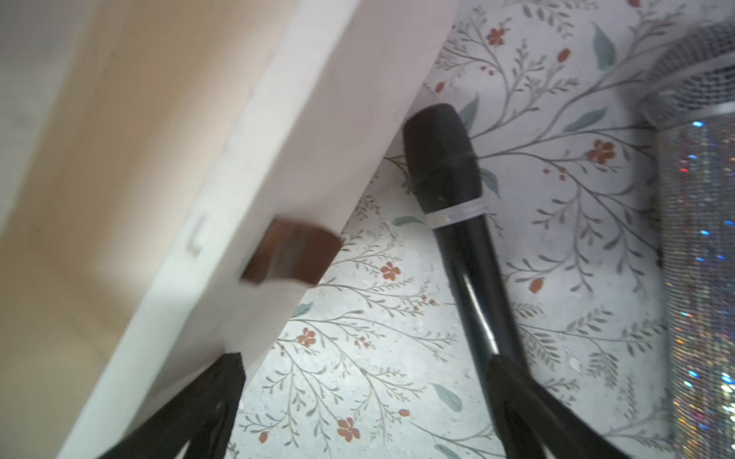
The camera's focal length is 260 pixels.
the slim black microphone seen at (457, 198) lateral position vs fingertips: Right by 56 millimetres.
remaining stroke from fingertips to the slim black microphone seen at (457, 198): 86 millimetres.
